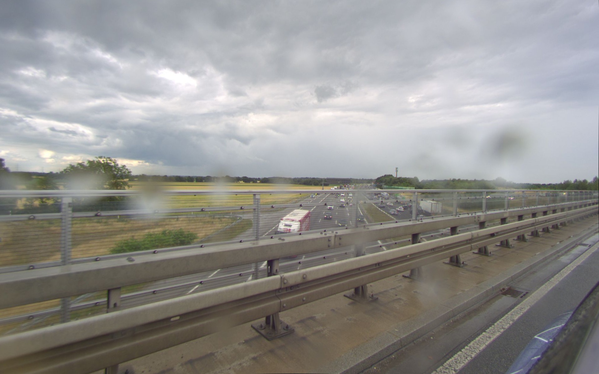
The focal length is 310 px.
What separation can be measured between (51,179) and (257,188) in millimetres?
88346

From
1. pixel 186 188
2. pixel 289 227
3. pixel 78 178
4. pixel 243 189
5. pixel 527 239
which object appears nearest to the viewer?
pixel 186 188

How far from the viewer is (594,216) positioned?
14629 mm

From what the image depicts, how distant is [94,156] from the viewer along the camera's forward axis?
234 ft

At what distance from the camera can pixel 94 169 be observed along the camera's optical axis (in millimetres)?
69891

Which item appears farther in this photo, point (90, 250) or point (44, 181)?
point (44, 181)

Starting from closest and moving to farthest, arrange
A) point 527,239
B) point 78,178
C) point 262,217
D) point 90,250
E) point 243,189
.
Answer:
point 243,189, point 262,217, point 527,239, point 90,250, point 78,178

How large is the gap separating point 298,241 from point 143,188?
34912 millimetres

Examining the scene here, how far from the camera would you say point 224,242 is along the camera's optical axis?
43332 mm

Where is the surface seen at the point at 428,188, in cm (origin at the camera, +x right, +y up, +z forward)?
(289, -11, 673)

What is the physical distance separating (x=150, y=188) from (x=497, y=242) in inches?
292

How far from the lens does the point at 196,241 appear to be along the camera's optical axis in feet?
136

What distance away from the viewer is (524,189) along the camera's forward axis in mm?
11451

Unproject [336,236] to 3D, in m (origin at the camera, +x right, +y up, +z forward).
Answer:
(6.80, -8.44, 51.49)

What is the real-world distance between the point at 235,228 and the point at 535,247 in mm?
51583

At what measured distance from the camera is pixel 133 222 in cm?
6363

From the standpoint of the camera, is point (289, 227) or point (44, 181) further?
point (44, 181)

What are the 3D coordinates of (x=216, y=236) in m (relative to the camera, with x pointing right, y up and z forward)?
(-12.39, -7.91, 48.34)

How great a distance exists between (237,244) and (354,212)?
125ft

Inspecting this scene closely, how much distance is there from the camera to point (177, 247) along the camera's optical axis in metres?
39.2

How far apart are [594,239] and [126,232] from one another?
198ft

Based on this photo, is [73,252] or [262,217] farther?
[73,252]

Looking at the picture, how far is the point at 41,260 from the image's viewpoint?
31.1 meters
